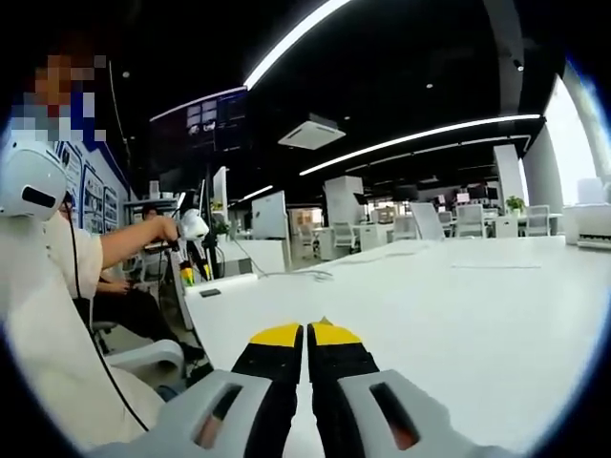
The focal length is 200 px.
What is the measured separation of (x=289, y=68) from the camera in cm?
180.5

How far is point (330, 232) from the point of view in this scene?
4.386 metres

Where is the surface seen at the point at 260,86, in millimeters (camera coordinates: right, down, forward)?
(-587, -1902, 2084)

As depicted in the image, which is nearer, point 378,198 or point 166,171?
point 166,171

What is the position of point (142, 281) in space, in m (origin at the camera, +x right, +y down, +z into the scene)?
(-1.931, 0.599, 1.764)

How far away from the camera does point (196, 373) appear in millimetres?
837

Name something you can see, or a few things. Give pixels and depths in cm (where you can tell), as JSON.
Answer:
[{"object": "table", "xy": [458, 304], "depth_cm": 24.3}, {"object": "person", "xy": [84, 260]}]

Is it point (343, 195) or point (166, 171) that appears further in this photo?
point (343, 195)

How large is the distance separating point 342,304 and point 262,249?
1814 mm

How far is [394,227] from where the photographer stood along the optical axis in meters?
3.513

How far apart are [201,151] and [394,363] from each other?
1003mm

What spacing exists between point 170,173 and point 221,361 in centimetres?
103.0

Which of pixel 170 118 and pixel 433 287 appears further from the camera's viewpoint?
pixel 170 118

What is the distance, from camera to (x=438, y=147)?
3875 mm

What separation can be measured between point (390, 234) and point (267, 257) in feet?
8.636

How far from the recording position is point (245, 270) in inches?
80.27

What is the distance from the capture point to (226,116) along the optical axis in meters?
0.773

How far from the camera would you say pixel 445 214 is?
4.258 m
